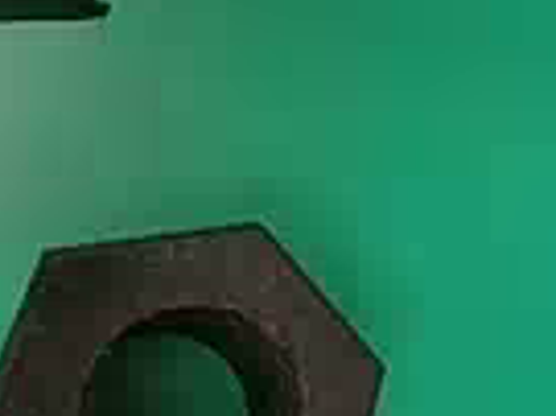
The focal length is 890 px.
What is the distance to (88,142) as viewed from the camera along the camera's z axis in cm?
27.5

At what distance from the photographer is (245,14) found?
0.978ft

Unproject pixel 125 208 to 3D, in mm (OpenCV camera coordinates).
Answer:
(-41, 1, 273)

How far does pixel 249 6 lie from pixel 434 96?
6.7 centimetres

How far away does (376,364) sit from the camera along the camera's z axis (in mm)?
231

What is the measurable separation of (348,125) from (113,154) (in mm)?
73

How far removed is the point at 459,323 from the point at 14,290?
0.435ft

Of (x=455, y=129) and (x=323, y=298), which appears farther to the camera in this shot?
(x=455, y=129)

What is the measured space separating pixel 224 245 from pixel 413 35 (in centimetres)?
12.8

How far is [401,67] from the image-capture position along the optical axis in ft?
1.02

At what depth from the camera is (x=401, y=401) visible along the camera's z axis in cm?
28.1

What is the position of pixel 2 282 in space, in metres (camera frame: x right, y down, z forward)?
(-0.070, 0.020, 0.261)

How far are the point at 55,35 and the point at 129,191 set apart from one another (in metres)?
0.05

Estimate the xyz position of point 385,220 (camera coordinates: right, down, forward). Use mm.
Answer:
(36, 4, 295)

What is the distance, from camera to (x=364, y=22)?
31.0cm

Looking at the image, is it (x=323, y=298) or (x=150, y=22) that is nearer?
(x=323, y=298)

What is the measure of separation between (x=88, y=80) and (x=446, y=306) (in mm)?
128

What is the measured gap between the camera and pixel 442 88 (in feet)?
1.03

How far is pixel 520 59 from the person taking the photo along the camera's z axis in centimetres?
32.6

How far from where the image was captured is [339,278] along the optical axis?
28.5 centimetres
